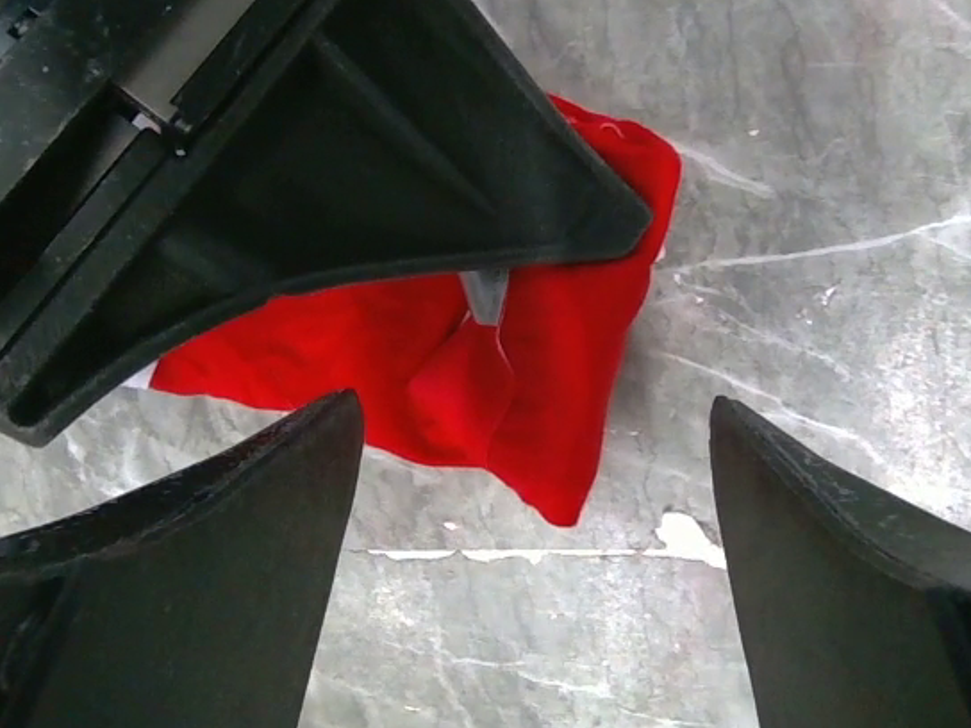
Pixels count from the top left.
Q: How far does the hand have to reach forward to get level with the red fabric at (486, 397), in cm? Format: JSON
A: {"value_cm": 1.8}
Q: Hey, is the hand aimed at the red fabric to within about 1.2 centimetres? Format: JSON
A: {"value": false}
